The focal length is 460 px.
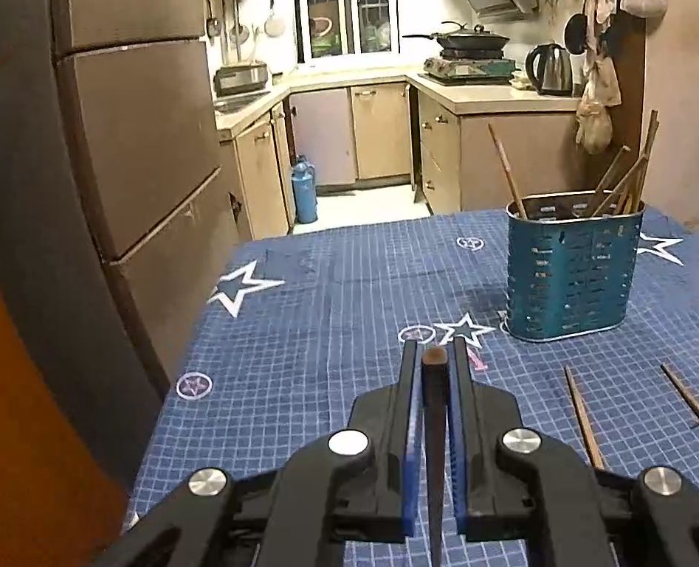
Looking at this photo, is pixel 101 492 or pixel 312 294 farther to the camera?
pixel 101 492

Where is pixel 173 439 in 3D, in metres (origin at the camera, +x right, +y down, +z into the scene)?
(-0.177, 0.153, 0.404)

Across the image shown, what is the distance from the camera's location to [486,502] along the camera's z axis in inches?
2.65

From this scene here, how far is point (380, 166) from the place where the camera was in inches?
119.26

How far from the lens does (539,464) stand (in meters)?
0.070

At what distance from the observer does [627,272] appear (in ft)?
1.353

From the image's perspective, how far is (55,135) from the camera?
59.9cm

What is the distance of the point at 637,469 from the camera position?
0.941 ft

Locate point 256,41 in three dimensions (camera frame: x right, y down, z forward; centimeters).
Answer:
(-75.3, -173.4, 295.1)

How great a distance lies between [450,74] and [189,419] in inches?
77.54

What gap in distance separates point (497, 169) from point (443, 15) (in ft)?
6.487

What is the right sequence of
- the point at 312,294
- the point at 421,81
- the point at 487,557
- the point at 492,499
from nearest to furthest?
the point at 492,499, the point at 487,557, the point at 312,294, the point at 421,81

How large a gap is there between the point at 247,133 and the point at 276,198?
20.52 inches

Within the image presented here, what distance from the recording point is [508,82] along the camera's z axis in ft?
6.194

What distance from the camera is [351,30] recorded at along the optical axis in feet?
10.112

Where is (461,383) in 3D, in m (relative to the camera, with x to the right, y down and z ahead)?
(0.024, 0.022, 0.097)

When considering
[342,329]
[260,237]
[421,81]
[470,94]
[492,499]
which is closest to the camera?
[492,499]

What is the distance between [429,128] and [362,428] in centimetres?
227.9

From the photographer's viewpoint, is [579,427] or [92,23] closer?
[579,427]

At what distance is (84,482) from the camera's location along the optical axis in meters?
0.830

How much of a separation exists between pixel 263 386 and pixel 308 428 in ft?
0.267

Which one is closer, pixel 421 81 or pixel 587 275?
pixel 587 275

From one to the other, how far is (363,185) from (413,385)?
310.7 cm
